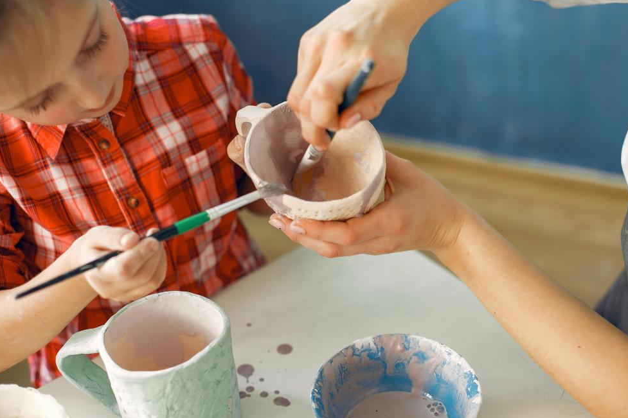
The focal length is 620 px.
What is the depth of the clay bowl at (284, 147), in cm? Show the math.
Edges: (240, 163), (385, 162)
Real size ~ 16.4 cm
Size in pixels = sqrt((385 - 240)**2 + (163 - 162)**2) = 145 px
Distance = focal length * real size / size in pixels = 620 * 16.4 / 145 = 70.1 cm
